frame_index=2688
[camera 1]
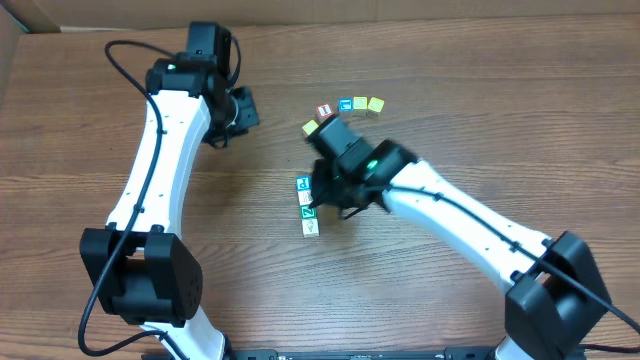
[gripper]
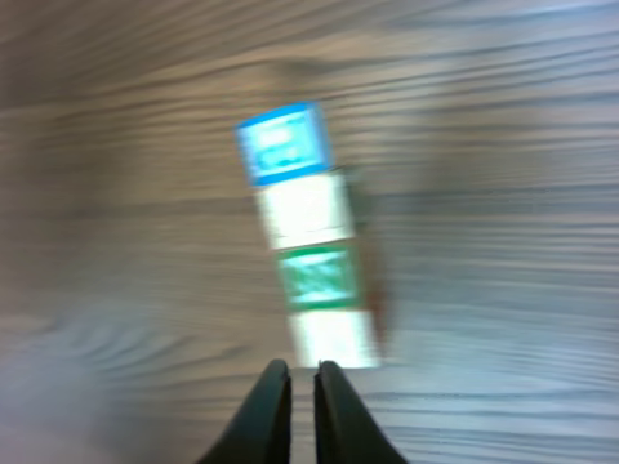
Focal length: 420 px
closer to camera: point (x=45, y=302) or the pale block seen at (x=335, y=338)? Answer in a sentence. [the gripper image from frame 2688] In the depth comparison of point (x=45, y=302) and the pale block seen at (x=335, y=338), the closer one is the pale block seen at (x=335, y=338).
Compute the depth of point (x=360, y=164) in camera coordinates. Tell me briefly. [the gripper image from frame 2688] The depth of point (x=360, y=164) is 19.7 cm.
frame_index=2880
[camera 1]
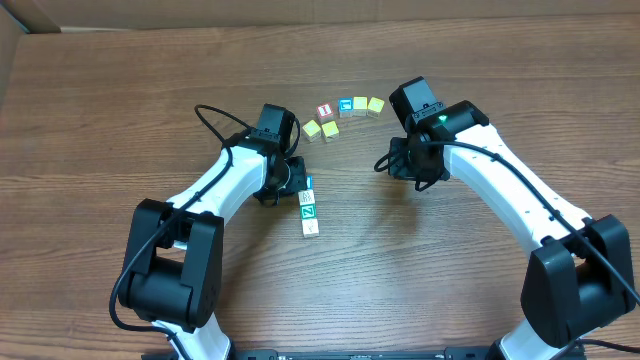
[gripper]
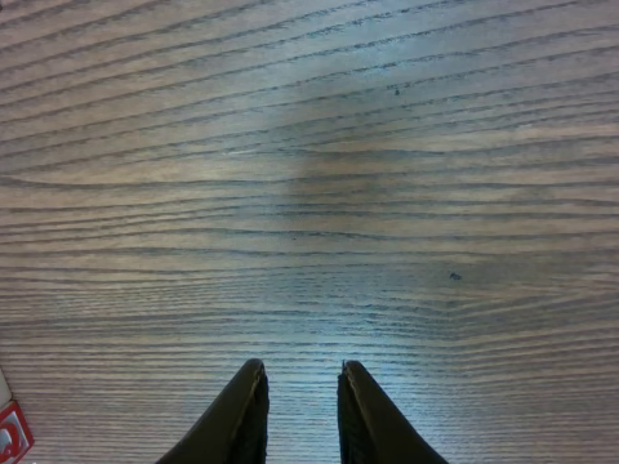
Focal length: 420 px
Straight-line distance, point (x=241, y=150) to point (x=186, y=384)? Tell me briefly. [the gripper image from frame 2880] Straight-line distance, point (x=241, y=150) to point (x=186, y=384): 12.1 cm.
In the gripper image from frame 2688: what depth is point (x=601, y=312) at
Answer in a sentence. By my estimate, point (x=601, y=312) is 17.4 cm from the camera.
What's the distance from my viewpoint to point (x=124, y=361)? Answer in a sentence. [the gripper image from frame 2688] The estimated depth of point (x=124, y=361) from the camera is 30.5 cm.
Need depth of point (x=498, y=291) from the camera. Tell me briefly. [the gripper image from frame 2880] From the lens, point (x=498, y=291) is about 18.3 cm away.
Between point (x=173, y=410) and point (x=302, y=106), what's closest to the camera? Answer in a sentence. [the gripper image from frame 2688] Comparing point (x=173, y=410) and point (x=302, y=106), the smaller distance from the camera belongs to point (x=302, y=106).
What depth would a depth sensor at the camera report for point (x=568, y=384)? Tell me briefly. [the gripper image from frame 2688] Looking through the camera, point (x=568, y=384) is about 18.7 cm away.
